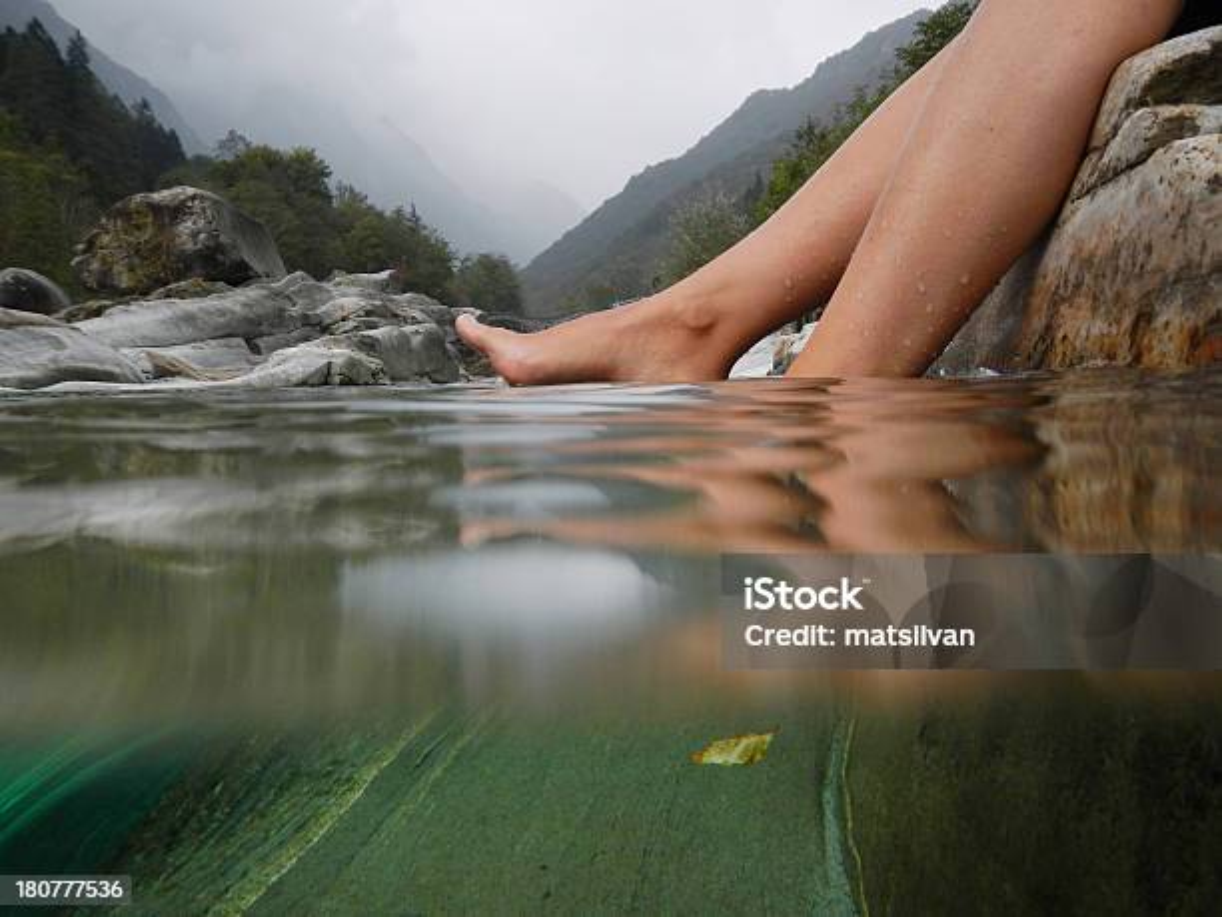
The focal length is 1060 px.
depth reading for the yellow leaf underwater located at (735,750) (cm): 77.3
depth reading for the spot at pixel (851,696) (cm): 77.8
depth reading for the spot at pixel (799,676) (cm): 78.4
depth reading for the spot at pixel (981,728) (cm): 76.1
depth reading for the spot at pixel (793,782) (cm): 77.5
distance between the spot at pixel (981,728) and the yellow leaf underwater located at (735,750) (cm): 17.7
